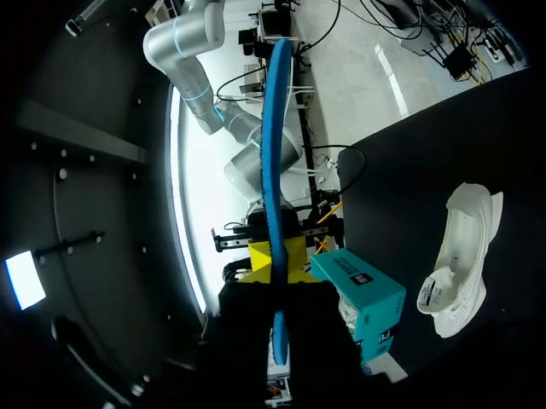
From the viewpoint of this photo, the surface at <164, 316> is 233 cm away.
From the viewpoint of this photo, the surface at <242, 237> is 21 cm away.
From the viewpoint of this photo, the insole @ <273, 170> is 9 cm away.
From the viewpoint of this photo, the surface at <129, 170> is 220 cm away.
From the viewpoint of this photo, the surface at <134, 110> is 209 cm away.
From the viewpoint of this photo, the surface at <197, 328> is 270 cm away.
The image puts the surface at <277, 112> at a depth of 8 cm.
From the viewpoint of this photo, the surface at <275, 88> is 7 cm away.
